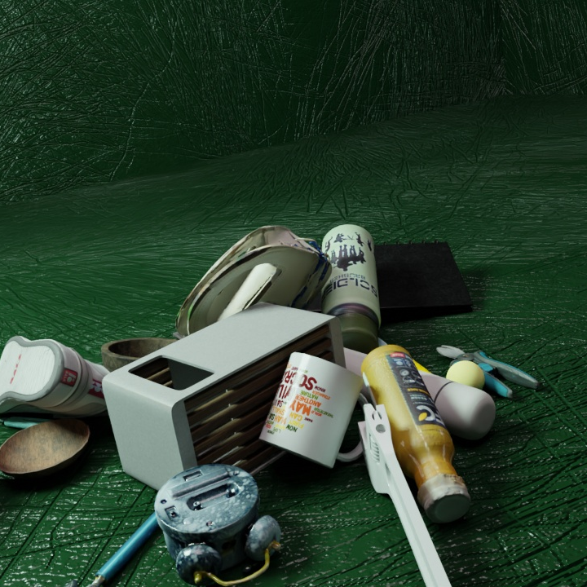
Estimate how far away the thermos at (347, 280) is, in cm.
99.1
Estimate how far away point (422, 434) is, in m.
0.658
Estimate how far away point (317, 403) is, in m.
0.688
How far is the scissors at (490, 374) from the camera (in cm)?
84.9
